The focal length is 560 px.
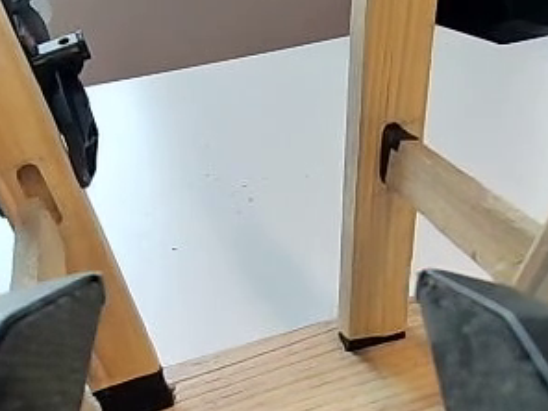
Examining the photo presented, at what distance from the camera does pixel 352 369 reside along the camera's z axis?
290mm

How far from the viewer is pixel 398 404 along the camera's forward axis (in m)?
0.27

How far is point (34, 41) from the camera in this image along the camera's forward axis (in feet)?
1.04

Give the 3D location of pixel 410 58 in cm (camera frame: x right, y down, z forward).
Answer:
(5.5, -5.9, 23.2)

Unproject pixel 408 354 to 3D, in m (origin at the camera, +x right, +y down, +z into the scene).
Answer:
(0.072, 0.080, 0.294)

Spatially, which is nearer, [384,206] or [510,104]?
[384,206]

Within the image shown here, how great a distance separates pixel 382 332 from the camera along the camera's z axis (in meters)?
0.30

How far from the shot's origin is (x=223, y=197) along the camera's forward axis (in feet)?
1.72

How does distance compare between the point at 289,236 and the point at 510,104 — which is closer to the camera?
the point at 289,236

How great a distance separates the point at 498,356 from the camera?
72mm

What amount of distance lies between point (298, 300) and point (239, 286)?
1.86 inches

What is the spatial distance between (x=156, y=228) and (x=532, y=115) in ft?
1.34

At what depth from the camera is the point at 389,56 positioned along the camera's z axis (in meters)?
0.23

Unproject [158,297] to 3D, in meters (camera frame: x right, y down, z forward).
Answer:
(-0.084, 0.067, 0.403)

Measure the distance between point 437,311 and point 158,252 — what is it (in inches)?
14.95

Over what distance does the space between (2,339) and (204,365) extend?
24.9 cm

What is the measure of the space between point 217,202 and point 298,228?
92mm

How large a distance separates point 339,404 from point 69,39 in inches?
9.37

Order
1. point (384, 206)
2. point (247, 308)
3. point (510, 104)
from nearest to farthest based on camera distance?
point (384, 206), point (247, 308), point (510, 104)

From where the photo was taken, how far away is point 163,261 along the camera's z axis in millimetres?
443

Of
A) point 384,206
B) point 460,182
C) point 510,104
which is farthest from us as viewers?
point 510,104

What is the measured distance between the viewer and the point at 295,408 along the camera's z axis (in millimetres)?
272

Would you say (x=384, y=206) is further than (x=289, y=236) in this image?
No
